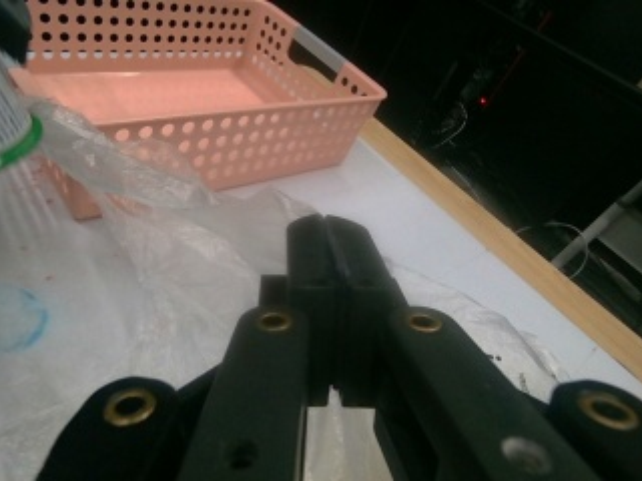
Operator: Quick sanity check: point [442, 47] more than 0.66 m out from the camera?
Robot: Yep
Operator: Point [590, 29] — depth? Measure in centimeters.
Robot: 168.5 cm
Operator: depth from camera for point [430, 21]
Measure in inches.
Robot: 54.7 in
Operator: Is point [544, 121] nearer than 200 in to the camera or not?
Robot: Yep
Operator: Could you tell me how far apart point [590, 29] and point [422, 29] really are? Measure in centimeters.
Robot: 74.2 cm
